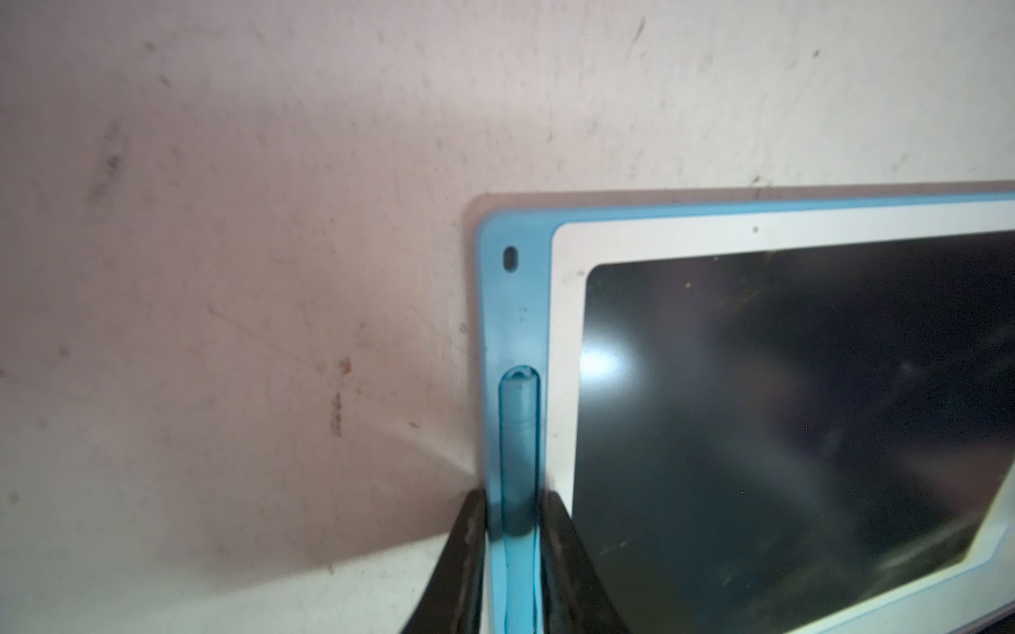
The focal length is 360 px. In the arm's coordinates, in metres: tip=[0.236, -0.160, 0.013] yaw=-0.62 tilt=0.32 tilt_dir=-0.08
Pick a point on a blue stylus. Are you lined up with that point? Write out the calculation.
Blue stylus: pixel (518, 438)
Going straight down, the gripper lands at: (507, 513)
Gap right in the image ≈ 0.002 m
Gap up in the image ≈ 0.023 m
Image right, in the arm's axes = (cos(yaw), sin(yaw)) = (cos(-0.62), sin(-0.62)) = (0.814, -0.581)
Image up, in the arm's axes = (-sin(yaw), cos(yaw)) = (0.581, 0.814)
Move = gap right × image right + gap up × image up = 0.002 × (0.814, -0.581) + 0.023 × (0.581, 0.814) = (0.015, 0.018) m
New position = tip + move = (0.236, -0.160) + (0.015, 0.018) = (0.251, -0.142) m
Distance to move = √(0.015² + 0.018²) = 0.023 m
Lined up (within 0.02 m)? 0.023 ≥ 0.02, so no
